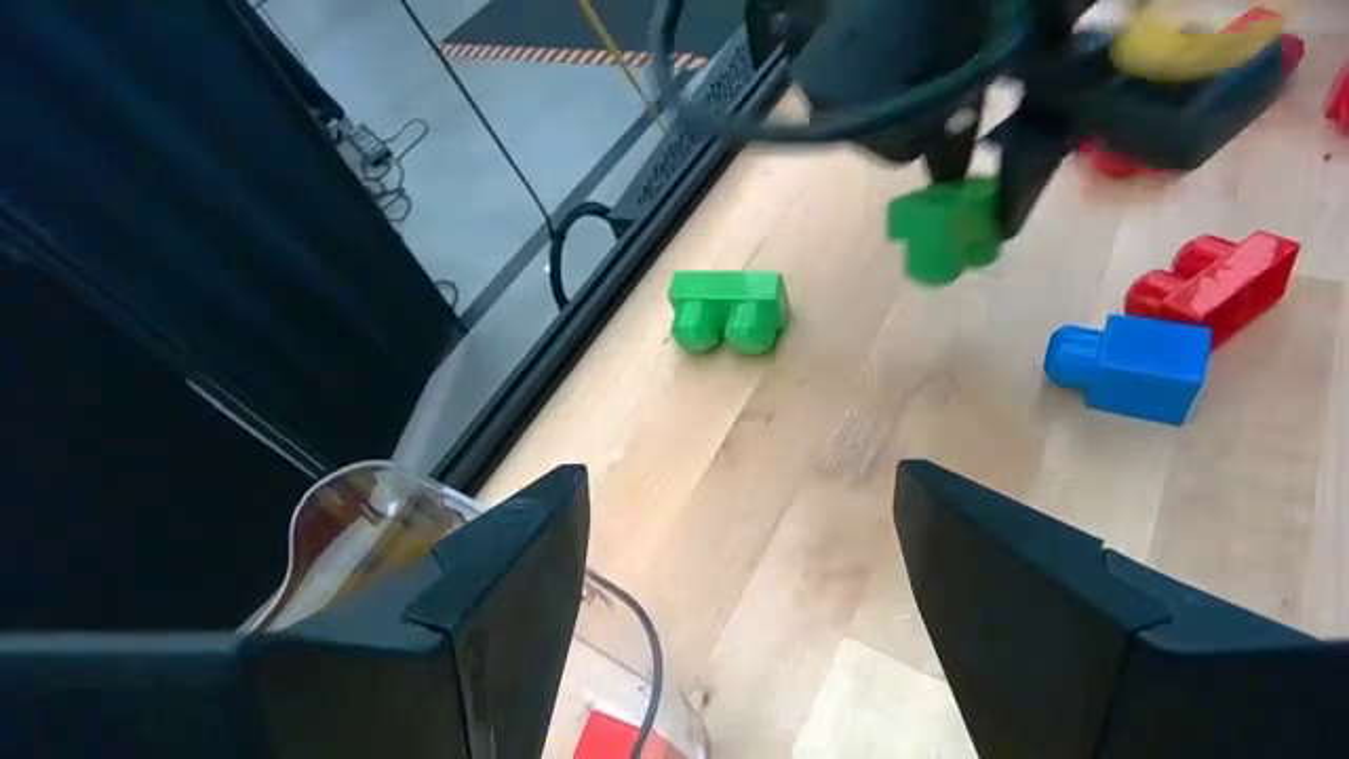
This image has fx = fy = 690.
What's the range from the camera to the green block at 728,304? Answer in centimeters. 38.0 centimeters
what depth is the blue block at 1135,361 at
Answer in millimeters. 288 millimeters
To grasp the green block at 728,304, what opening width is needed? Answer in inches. 1.5 inches
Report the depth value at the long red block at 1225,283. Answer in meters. 0.297 meters
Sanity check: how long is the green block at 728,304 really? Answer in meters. 0.064 meters
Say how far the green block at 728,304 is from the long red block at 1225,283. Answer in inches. 9.0 inches
